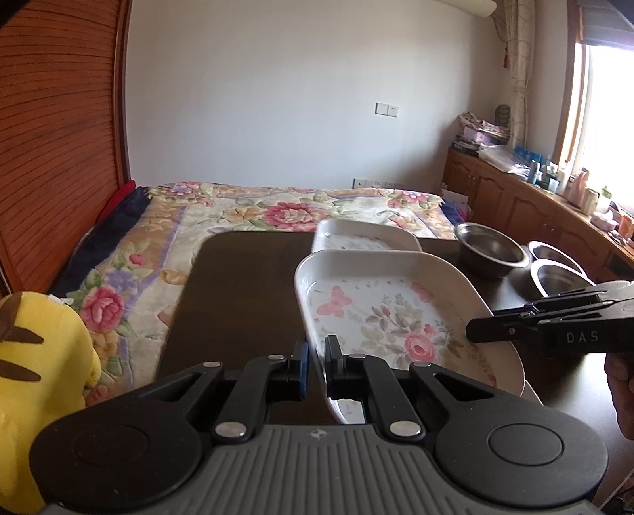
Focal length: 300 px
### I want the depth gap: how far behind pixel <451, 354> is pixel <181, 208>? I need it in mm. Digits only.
812

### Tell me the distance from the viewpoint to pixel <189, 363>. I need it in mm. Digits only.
221

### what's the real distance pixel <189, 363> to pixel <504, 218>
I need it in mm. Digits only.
1838

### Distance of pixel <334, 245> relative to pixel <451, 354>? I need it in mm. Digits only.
259

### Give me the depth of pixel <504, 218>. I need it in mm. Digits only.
1526

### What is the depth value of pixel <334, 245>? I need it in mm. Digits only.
406

